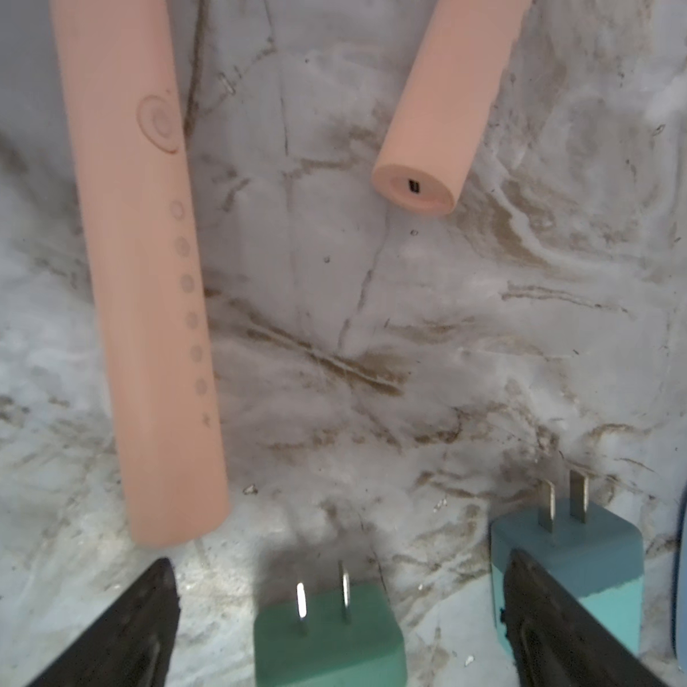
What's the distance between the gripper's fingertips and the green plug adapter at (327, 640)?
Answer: 2.5 centimeters.
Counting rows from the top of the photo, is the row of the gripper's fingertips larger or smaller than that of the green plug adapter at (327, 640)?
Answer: Smaller.
